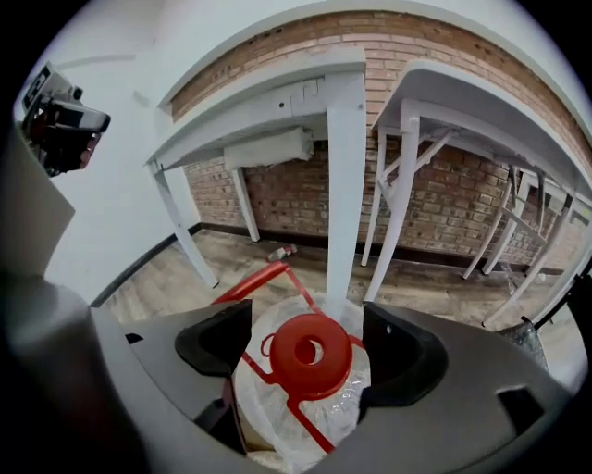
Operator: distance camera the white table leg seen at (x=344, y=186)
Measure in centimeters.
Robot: approximately 19.3 cm
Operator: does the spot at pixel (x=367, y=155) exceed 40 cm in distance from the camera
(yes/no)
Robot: yes
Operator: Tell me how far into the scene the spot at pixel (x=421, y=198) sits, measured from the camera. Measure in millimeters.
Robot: approximately 594 mm
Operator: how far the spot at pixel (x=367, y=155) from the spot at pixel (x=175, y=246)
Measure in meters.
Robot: approximately 1.860 m
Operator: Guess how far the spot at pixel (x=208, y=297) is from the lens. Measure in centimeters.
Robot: approximately 72.9 cm
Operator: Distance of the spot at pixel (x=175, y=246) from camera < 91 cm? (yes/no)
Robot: no
